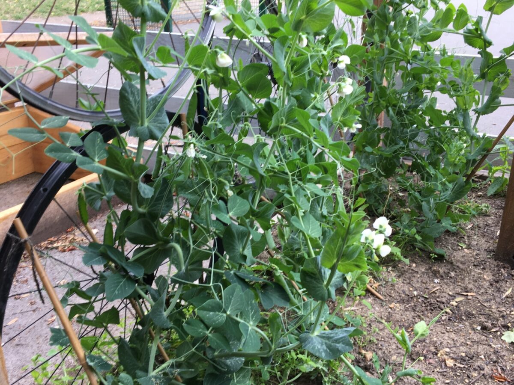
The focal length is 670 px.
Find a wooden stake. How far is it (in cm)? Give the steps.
Location: (134, 303)
Opposite edges: (77, 211), (180, 382)
Size in pixels = √((180 − 77)² + (382 − 211)²) = 200 px
True size ≈ 32.6 cm
Depth = focal length × true size ÷ size in pixels = 670 × 32.6 ÷ 200 = 109.2 cm
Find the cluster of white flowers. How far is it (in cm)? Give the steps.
Location: (378, 236)
Opposite edges: (380, 216), (380, 256)
Size in pixels = 256 − 216 = 40 px
True size ≈ 5.9 cm
Depth = focal length × true size ÷ size in pixels = 670 × 5.9 ÷ 40 = 98.8 cm
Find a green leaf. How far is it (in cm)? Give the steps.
Location: (328, 343)
Opposite edges: (301, 345), (351, 341)
Size in pixels = √((351 − 301)² + (345 − 341)²) = 50 px
True size ≈ 7.0 cm
Depth = focal length × true size ÷ size in pixels = 670 × 7.0 ÷ 50 = 93.8 cm
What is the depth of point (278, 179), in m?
1.118
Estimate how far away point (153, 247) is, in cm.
105.6
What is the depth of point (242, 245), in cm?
103.4
